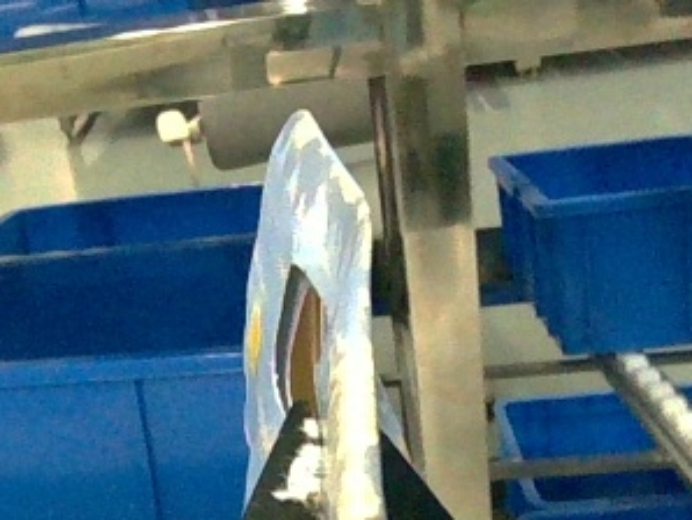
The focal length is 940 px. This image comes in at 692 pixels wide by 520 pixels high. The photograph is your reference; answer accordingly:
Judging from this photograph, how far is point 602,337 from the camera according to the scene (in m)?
1.03

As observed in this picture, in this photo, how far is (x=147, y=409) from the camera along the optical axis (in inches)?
25.49

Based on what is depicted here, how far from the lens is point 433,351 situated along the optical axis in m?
0.54

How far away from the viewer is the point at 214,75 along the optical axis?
0.46 meters

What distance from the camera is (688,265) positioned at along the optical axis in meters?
1.00

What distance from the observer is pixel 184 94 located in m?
0.47

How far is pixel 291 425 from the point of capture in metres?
0.09

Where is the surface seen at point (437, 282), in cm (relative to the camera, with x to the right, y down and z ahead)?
(4.9, 1.1, 51.6)

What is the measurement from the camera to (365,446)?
3.29 inches

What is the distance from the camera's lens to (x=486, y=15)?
0.45 meters

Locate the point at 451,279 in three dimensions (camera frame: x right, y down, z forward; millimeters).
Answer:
(56, 10, 515)

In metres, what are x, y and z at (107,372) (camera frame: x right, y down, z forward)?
(-0.164, 0.077, 0.632)
